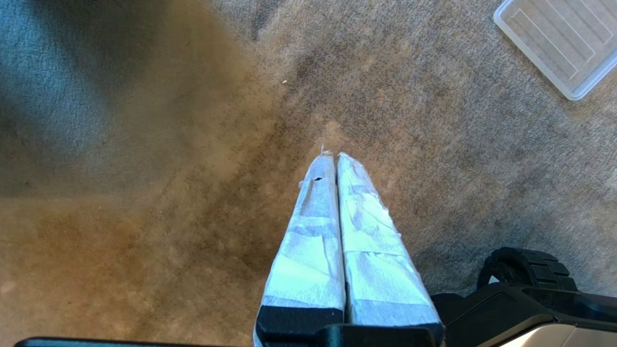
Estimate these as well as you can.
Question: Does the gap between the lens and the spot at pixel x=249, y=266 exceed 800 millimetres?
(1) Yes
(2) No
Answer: 2

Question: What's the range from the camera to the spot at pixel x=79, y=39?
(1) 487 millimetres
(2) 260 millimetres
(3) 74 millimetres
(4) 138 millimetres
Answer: 1

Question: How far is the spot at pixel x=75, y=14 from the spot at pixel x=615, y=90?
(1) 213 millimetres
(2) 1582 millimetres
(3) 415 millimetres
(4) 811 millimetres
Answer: 4

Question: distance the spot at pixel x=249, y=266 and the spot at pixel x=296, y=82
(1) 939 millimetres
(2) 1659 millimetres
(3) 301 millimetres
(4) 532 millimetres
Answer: 3

